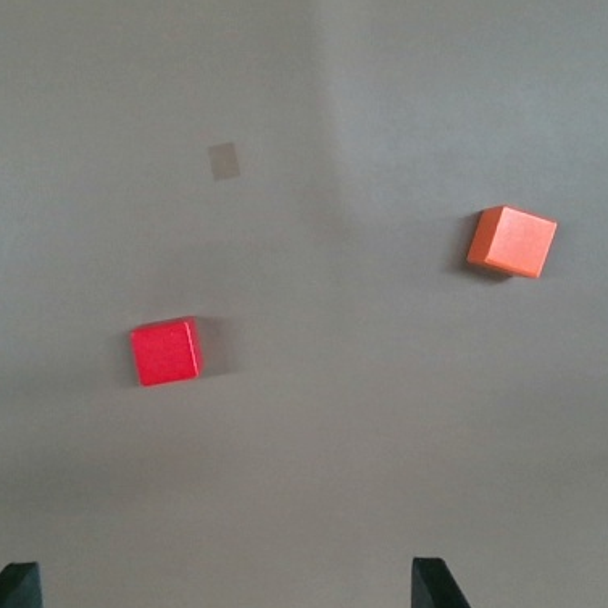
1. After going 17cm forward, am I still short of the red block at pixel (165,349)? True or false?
true
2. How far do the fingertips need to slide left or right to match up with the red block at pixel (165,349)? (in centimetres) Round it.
Estimate: 8cm to the left.
